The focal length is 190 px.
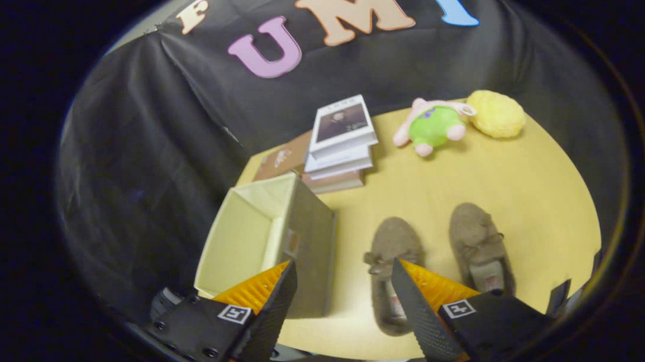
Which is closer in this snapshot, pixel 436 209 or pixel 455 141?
pixel 436 209

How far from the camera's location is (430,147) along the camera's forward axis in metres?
0.39

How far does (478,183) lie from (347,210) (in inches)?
11.76

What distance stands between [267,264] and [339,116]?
0.52 m

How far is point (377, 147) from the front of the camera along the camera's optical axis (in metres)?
0.55

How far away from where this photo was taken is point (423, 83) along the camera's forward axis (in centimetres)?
63.0

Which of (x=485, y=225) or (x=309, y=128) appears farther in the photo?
(x=309, y=128)

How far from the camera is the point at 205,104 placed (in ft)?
2.83

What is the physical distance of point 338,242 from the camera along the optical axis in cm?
37.2

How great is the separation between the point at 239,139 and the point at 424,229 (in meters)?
1.04

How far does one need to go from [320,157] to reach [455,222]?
356mm

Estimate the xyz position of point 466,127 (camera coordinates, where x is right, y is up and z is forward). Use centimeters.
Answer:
(40.3, 18.5, 42.6)

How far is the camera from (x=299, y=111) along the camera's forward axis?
34.42 inches

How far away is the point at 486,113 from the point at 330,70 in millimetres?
623

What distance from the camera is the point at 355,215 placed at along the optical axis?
1.339 feet

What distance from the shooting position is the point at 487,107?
32.9 cm

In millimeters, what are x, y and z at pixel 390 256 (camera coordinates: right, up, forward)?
(92, -120, 241)

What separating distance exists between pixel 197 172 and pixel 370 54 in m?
0.98

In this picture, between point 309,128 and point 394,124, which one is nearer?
point 394,124

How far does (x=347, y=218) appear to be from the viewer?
0.41 meters

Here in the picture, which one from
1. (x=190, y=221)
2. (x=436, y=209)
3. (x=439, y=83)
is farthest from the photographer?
(x=190, y=221)

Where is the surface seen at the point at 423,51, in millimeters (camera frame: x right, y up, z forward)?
(366, 595, 516)

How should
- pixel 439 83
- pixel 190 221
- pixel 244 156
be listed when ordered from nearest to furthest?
pixel 439 83
pixel 190 221
pixel 244 156
